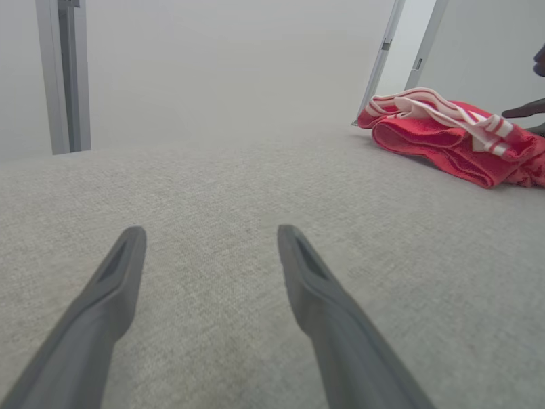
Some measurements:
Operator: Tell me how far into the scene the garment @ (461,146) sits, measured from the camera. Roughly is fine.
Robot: 340 millimetres
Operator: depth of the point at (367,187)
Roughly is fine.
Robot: 288 millimetres
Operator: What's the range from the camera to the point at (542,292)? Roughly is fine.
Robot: 201 millimetres
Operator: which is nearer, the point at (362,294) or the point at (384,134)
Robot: the point at (362,294)
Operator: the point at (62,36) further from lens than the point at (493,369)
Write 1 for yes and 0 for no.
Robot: 1
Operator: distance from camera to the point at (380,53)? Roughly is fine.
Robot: 1071 millimetres
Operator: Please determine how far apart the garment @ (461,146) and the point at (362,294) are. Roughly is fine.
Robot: 245 millimetres
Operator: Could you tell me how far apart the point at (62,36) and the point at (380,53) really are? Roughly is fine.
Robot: 932 millimetres
